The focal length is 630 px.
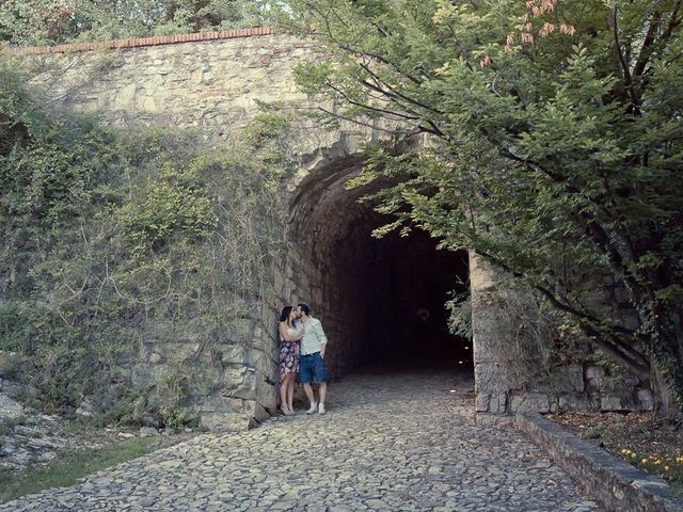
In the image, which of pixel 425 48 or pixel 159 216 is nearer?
pixel 425 48

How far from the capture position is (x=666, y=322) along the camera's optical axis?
448cm

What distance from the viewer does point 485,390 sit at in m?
6.49

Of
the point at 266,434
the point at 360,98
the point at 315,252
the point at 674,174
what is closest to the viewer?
the point at 674,174

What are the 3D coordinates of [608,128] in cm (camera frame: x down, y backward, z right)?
(-73, -364, 154)

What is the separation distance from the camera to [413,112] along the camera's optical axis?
458 cm

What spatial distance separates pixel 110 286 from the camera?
22.1ft

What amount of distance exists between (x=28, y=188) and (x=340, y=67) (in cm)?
413

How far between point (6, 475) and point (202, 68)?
17.6 feet

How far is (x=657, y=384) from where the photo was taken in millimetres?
4910

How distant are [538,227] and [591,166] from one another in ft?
3.27

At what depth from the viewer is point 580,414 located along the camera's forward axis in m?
6.21

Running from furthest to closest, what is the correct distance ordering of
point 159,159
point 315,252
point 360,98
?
point 315,252
point 159,159
point 360,98

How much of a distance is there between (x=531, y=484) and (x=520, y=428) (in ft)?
6.85

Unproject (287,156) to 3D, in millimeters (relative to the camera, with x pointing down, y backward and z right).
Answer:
(-1159, -7371, -626)

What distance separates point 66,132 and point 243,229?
8.39 ft

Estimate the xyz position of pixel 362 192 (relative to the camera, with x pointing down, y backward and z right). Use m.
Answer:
(-0.92, -9.22, 0.30)

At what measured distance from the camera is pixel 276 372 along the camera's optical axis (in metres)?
7.17

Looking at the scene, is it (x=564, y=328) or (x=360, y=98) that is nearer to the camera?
(x=360, y=98)

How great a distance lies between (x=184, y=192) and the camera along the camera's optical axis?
707 centimetres

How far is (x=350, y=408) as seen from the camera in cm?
732

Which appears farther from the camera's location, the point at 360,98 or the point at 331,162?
the point at 331,162

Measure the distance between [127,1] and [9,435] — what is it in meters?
8.82
